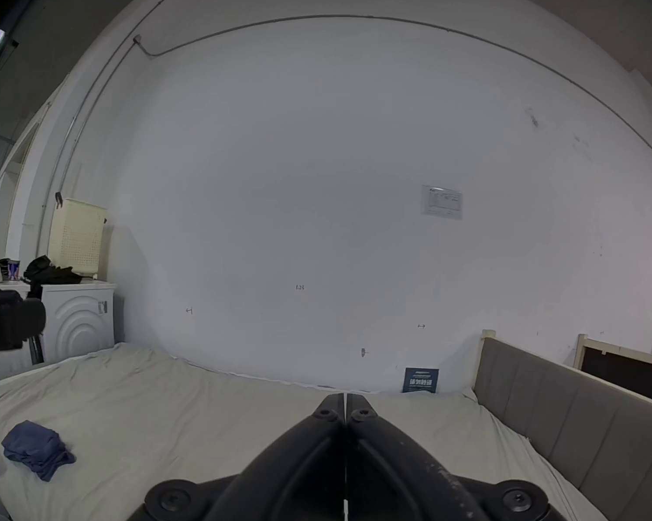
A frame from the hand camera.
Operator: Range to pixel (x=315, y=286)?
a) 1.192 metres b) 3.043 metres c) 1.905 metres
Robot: a
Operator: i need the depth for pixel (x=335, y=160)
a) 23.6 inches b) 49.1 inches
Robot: b
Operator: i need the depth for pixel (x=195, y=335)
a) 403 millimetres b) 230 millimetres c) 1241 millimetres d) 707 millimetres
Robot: c
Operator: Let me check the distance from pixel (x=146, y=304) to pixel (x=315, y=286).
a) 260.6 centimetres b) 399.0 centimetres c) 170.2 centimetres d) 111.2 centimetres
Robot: d
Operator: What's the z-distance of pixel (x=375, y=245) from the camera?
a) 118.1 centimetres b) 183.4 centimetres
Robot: a
